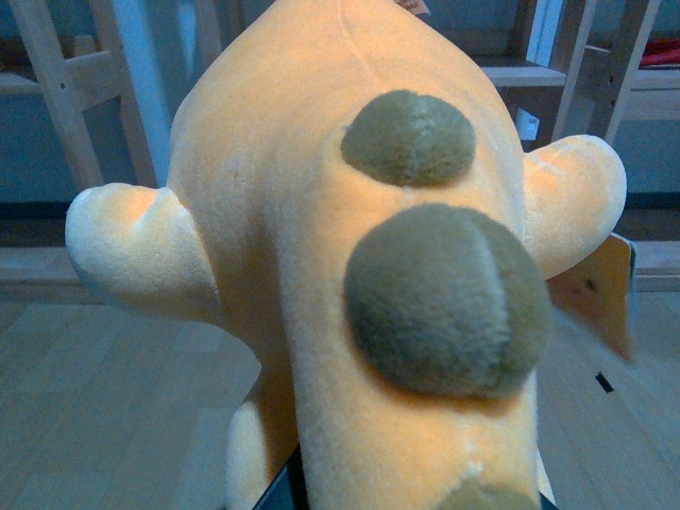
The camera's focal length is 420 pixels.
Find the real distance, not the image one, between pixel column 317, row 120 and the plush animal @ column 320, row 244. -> 33 mm.
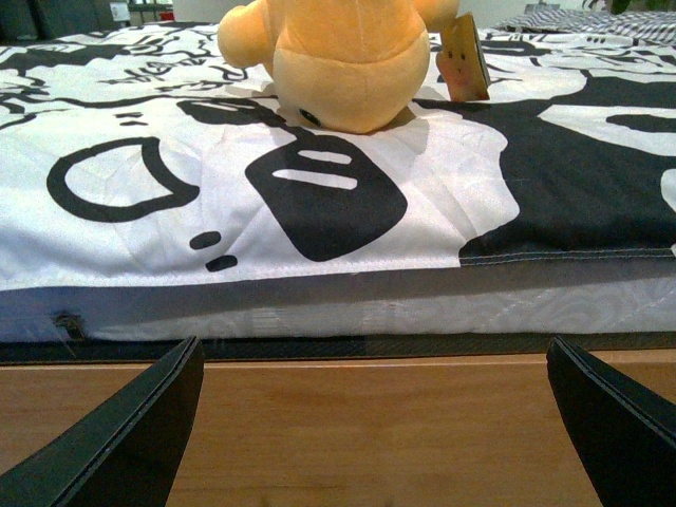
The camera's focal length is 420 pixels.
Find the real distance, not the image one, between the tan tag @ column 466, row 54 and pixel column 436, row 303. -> 225 mm.
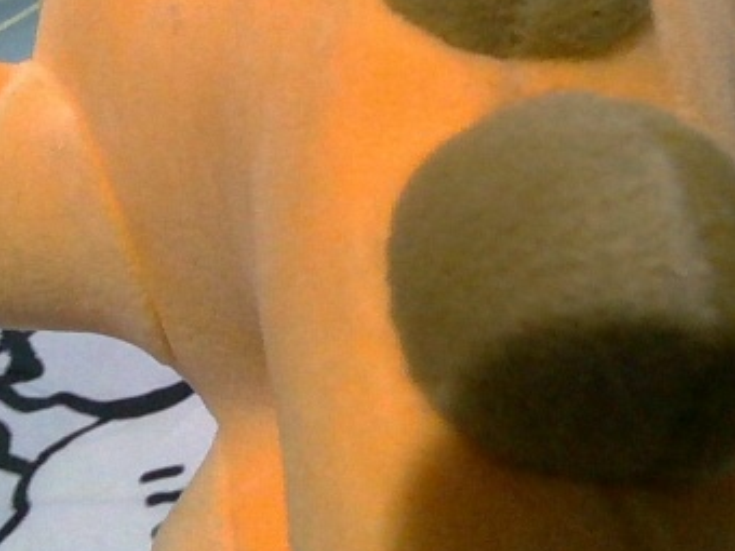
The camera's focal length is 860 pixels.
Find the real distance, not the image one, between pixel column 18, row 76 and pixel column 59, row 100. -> 11 mm.
